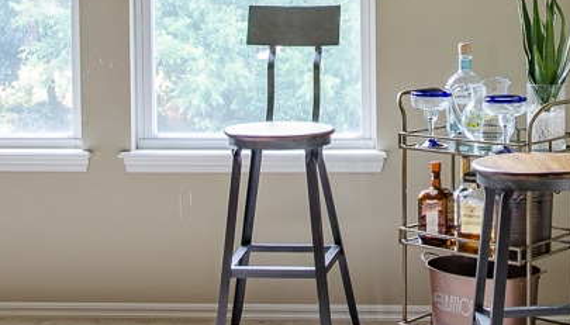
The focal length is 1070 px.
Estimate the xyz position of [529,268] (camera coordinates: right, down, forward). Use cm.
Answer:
(67, 29, 295)

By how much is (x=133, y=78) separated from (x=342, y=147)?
780 mm

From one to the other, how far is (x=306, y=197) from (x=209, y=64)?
59cm

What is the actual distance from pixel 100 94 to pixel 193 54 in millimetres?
358

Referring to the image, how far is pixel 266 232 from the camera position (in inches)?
149

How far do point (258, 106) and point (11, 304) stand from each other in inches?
44.8

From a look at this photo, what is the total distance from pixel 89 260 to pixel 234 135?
3.06 ft

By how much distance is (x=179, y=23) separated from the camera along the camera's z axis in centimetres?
379

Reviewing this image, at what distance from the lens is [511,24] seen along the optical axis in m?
3.64

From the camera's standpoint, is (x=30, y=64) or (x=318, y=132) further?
(x=30, y=64)

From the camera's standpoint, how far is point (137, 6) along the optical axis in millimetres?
3782

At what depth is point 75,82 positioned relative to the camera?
3.81m

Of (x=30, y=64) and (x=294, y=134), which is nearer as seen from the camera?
(x=294, y=134)

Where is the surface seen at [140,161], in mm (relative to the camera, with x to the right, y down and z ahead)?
(-510, -5, 3771)

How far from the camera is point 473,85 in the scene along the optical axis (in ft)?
10.5

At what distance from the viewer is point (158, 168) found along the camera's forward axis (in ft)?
12.4

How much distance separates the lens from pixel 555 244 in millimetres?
3691

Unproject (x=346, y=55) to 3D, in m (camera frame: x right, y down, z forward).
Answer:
(0.22, -0.38, 3.76)

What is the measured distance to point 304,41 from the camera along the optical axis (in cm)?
349

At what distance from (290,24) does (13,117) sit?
3.66 ft
